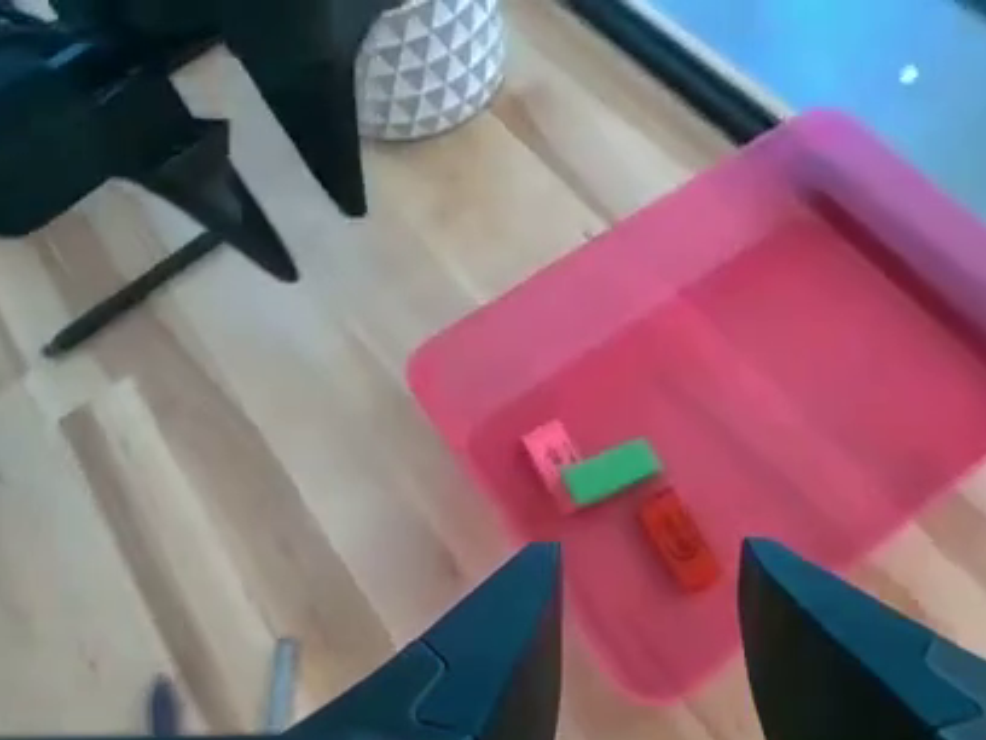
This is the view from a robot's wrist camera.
The side-to-side move that centers the gripper on the red eraser near <552, 448> is 2.7 cm to the left.
